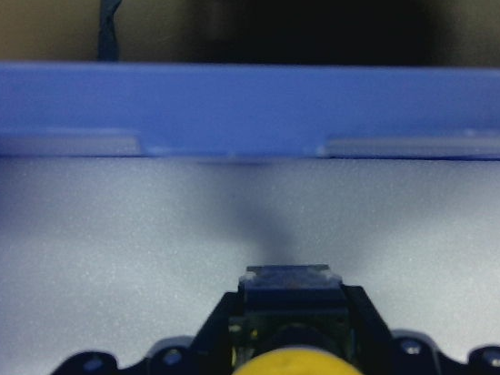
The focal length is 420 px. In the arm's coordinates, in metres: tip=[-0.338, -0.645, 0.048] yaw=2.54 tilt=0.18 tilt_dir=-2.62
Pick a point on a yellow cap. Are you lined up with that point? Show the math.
Yellow cap: pixel (292, 361)
Where the gripper would land: (290, 311)
Gap right in the picture ≈ -0.007 m
Gap up in the picture ≈ 0.005 m (measured in the arm's xy plane; from this camera angle, the point appears below the landing spot)
Picture right, in the arm's axes = (cos(yaw), sin(yaw)) = (cos(2.54), sin(2.54)) = (-0.824, 0.566)
Picture up, in the arm's axes = (-sin(yaw), cos(yaw)) = (-0.566, -0.824)
Move = gap right × picture right + gap up × picture up = -0.007 × (-0.824, 0.566) + 0.005 × (-0.566, -0.824) = (0.003, -0.008) m
Goal = tip + move = (-0.338, -0.645) + (0.003, -0.008) = (-0.335, -0.653) m
Length of the move = √(0.003² + (-0.008)²) = 0.009 m
Lined up (within 0.02 m)? 0.009 < 0.02, so yes
